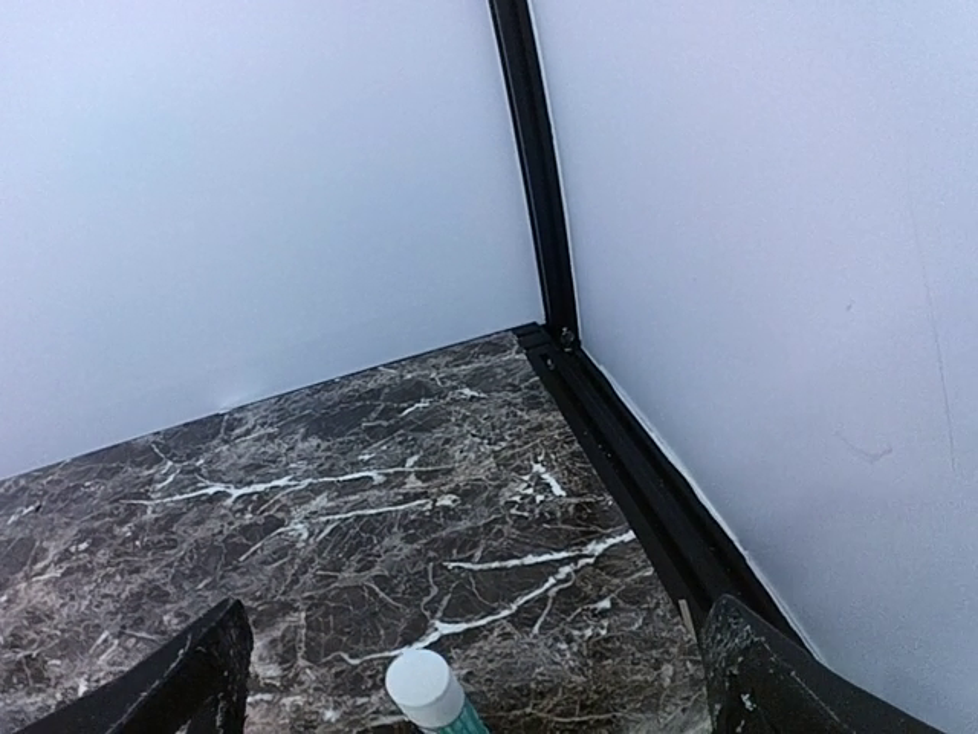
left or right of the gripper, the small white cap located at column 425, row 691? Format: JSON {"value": "left"}
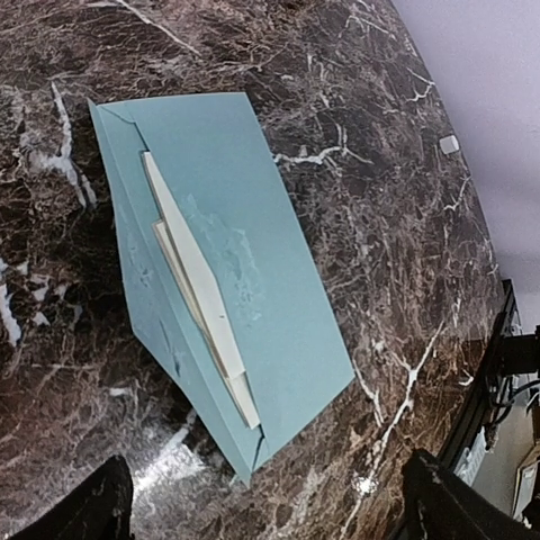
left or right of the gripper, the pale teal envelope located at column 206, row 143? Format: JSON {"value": "left"}
